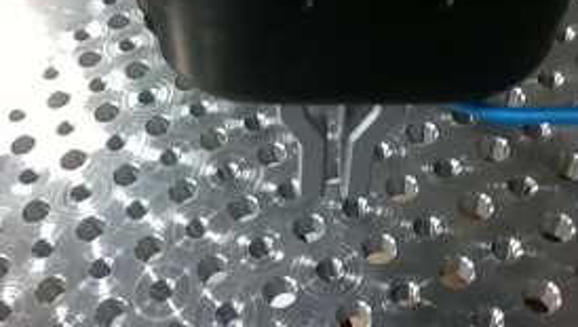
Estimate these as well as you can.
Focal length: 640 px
distance camera the surface at [241, 243]
Report lengths in inches. 6.9 inches
Less than 10 inches from the camera: is that where the surface at [155, 247] is? yes
Of the two, the surface at [30, 178] and the surface at [530, 243], which is closest to the camera? the surface at [530, 243]
